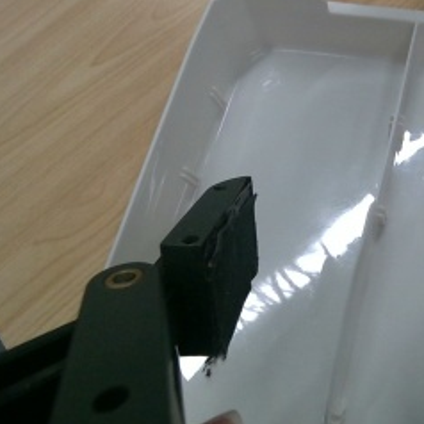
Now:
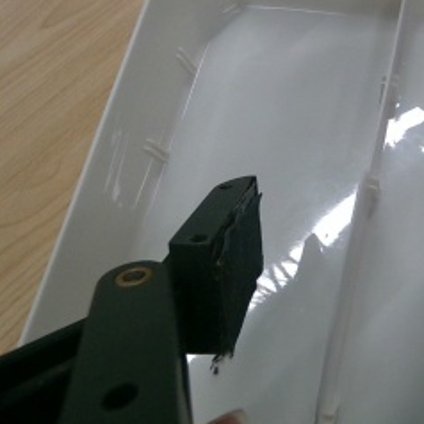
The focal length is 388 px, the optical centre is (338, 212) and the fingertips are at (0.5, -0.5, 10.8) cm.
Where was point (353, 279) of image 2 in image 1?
[360, 290]
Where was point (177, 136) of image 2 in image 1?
[208, 164]
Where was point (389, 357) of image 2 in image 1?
[394, 362]
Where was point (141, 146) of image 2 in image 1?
[178, 173]
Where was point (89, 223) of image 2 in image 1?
[137, 240]
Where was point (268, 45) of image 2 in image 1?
[290, 84]
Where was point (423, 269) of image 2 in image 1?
out of view
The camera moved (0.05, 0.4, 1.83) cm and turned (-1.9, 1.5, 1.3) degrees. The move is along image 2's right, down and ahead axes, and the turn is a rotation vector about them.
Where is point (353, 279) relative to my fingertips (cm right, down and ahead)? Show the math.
Same point in image 1: (360, 290)
Lens distortion: small
Corrected for the turn = (360, 290) rotated by (1.9, -1.5, -1.3) degrees = (351, 276)
Disparity in y = 276 - 279 = -3 px, too small to triangulate
Depth by eye ≈ 13.6 cm
Right of the camera = (x - centre x) * depth / focal length = (353 - 338) * 13.6 / 388 = 0.5 cm
Down from the camera = (y - centre y) * depth / focal length = (279 - 212) * 13.6 / 388 = 2.3 cm
From the fingertips = (right, down, depth) - fingertips = (0.5, 2.3, 13.6) - (0.5, -0.5, 10.8) = (0.0, 2.8, 2.8) cm
Between the fingers? no
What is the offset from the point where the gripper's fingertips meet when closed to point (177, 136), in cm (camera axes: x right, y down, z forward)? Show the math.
Same point in image 1: (208, 164)
Lens distortion: small
Corrected for the turn = (208, 164) rotated by (1.9, -1.5, -1.3) degrees = (195, 153)
Disparity in x = 195 - 177 = 18 px
Pixels from centre = 195 - 338 = -143 px
Depth = (focal length * move right - pixels from centre * move ahead) / disparity = (388 * 0.05 - (-143) * 1.83) / 18 = (19.4 - (-261.69)) / 18 = 281.09 / 18 = 15.6 cm
Right of the camera = (x - centre x) * depth / focal length = (177 - 338) * 15.6 / 388 = -6.5 cm
Down from the camera = (y - centre y) * depth / focal length = (136 - 212) * 15.6 / 388 = -3.1 cm
From the fingertips = (right, down, depth) - fingertips = (-6.5, -3.1, 15.6) - (0.5, -0.5, 10.8) = (-7.0, -2.6, 4.8) cm
Between the fingers? no
